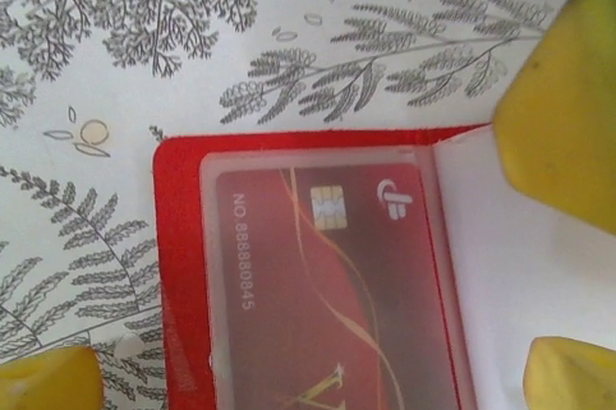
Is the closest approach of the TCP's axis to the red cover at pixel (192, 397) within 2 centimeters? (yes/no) no
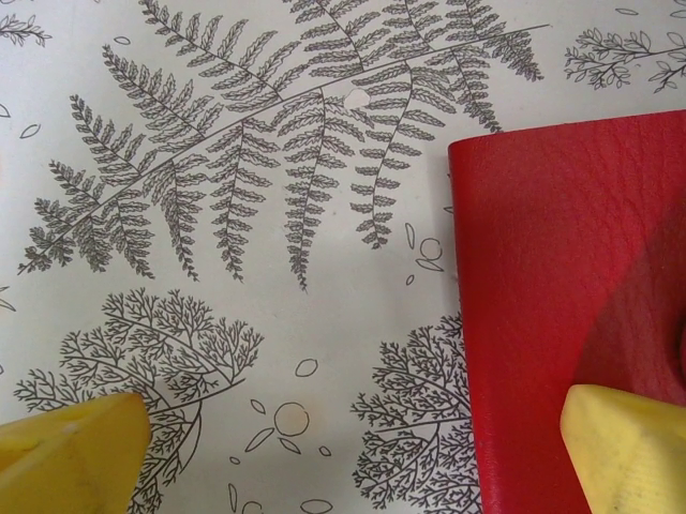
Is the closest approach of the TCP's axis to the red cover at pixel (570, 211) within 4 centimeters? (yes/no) no
